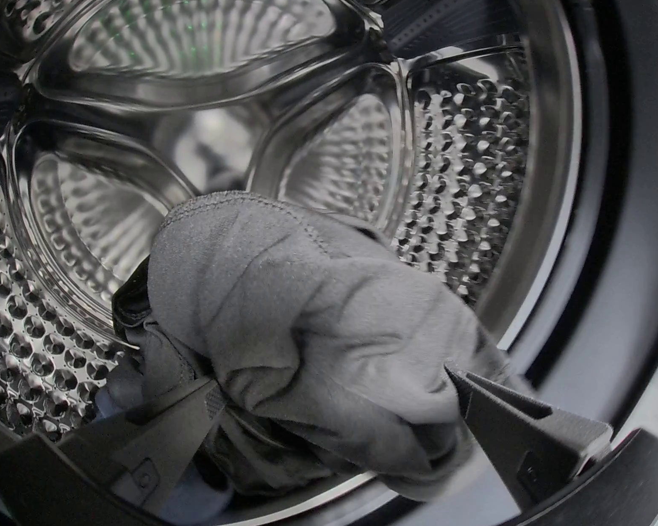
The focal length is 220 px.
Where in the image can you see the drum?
(206, 20)

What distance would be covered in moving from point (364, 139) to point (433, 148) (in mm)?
92

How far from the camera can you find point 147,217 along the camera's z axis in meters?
0.17

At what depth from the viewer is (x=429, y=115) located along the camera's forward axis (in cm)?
23.4

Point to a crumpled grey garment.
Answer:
[309, 317]

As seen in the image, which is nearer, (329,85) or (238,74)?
(238,74)

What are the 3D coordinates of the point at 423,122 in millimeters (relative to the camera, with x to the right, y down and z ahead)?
(124, -187, 247)

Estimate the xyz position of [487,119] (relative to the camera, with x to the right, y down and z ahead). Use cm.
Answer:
(16.5, -15.0, 17.2)

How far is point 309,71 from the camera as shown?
17.6 centimetres

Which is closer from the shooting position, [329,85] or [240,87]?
[240,87]

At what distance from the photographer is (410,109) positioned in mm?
253

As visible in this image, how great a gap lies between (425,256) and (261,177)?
0.719ft

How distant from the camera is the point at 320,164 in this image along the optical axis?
0.23 m

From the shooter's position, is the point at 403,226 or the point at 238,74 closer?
the point at 238,74

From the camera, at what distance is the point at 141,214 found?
0.16 metres

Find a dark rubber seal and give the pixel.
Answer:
(630, 216)

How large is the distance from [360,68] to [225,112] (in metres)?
0.16

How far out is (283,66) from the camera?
0.533ft

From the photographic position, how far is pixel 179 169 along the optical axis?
0.16 meters

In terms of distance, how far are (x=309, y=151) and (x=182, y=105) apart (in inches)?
5.08
